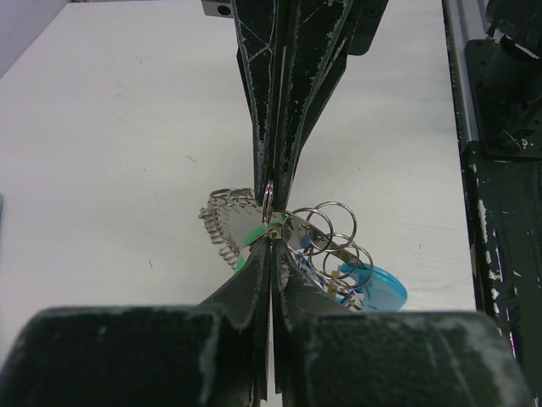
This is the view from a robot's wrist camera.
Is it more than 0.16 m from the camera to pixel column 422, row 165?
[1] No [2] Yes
[2]
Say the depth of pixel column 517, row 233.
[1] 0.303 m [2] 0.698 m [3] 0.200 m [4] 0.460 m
[1]
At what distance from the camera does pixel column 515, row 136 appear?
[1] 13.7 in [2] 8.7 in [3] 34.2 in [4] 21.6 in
[1]
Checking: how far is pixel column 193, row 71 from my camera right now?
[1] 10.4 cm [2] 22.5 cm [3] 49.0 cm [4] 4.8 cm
[3]
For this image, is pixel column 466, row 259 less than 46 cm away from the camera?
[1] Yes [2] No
[1]
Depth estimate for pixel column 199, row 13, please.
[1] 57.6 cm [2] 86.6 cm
[1]
